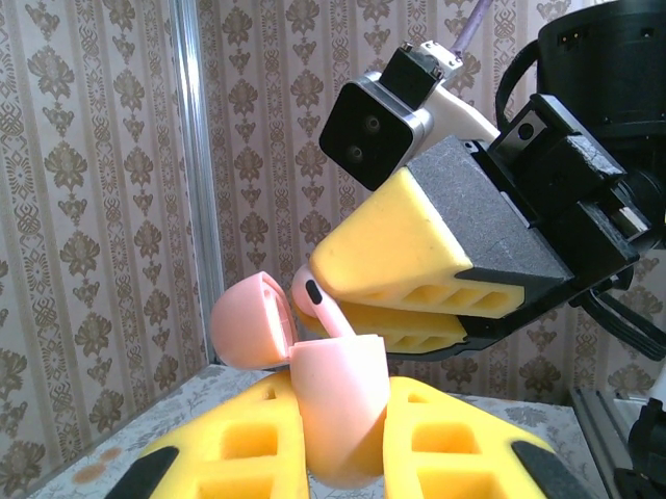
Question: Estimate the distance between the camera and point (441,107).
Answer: Approximately 17.9 cm

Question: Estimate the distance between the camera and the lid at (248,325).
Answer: Approximately 8.1 cm

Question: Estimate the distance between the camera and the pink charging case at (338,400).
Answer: Approximately 7.4 cm

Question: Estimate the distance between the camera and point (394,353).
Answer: Approximately 14.8 cm

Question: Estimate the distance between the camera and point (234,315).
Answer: Approximately 8.3 cm

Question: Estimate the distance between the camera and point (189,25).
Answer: Approximately 81.5 cm

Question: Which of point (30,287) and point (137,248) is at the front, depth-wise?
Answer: Point (30,287)

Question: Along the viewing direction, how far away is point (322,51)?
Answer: Approximately 75.7 cm

